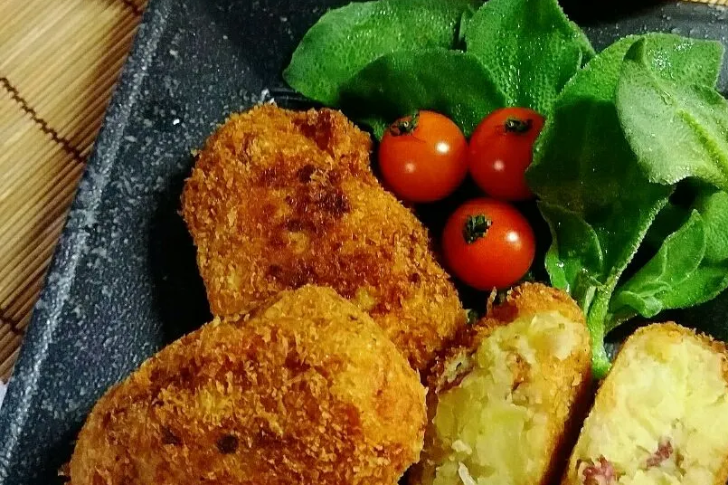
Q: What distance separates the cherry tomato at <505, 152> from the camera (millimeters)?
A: 358 mm
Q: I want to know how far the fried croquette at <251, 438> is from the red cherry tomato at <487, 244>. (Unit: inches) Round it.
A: 3 in
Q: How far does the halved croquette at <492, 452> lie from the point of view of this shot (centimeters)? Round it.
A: 31 cm
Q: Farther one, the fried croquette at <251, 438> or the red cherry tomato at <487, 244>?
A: the red cherry tomato
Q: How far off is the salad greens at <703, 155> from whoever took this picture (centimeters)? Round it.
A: 33 cm
